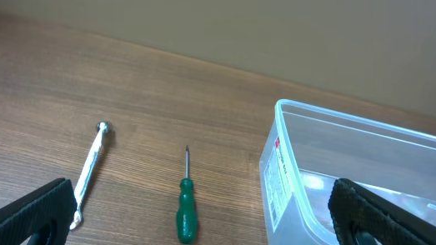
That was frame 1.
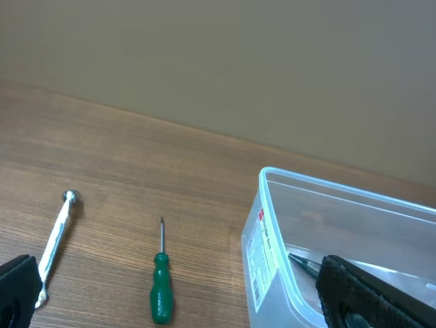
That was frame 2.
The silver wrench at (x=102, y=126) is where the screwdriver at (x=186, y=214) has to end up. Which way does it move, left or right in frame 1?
left
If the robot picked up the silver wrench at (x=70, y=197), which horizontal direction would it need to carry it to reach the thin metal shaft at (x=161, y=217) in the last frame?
right
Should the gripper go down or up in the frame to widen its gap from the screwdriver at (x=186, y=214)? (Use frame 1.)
up
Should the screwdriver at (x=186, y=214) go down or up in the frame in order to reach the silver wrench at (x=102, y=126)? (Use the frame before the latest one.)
up
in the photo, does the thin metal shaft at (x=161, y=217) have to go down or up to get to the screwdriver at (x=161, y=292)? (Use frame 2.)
down
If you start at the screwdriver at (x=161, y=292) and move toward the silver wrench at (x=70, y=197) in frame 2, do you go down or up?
up
